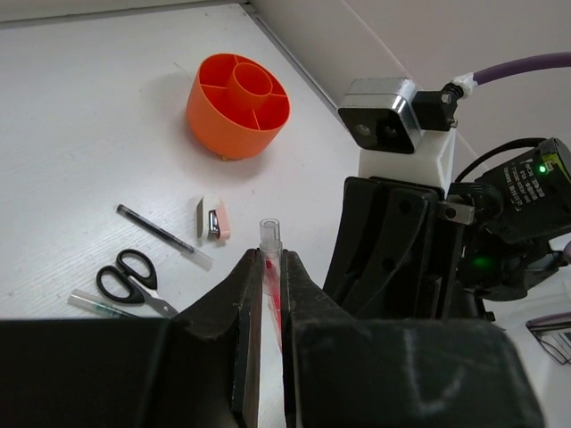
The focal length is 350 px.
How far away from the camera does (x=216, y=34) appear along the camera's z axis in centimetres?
69.4

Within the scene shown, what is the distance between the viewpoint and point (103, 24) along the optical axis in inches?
22.23

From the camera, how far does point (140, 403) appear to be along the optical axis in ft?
0.101

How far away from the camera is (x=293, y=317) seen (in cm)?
7.6

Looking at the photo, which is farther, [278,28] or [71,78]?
[278,28]

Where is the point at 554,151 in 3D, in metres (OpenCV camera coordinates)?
(0.167, -0.043, 0.216)

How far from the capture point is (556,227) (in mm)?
223

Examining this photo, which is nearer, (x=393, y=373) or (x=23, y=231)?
(x=393, y=373)

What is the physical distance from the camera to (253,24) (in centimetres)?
77.0

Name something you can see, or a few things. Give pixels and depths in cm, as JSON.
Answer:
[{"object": "grey pen", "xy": [100, 305], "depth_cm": 38.3}, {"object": "dark pen", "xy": [160, 236], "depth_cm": 45.6}, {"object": "pencil sharpener", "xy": [213, 218], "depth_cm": 48.3}]

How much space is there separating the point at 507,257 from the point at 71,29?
2.142ft

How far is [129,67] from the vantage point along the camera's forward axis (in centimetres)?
55.3

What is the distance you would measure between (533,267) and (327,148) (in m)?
0.474

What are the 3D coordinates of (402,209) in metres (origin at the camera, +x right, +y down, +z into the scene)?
(0.064, -0.005, 0.195)

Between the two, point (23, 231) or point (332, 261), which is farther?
point (23, 231)

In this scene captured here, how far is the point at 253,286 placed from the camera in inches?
4.05

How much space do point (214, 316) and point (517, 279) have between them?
296 mm

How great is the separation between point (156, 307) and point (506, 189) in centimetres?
37.5
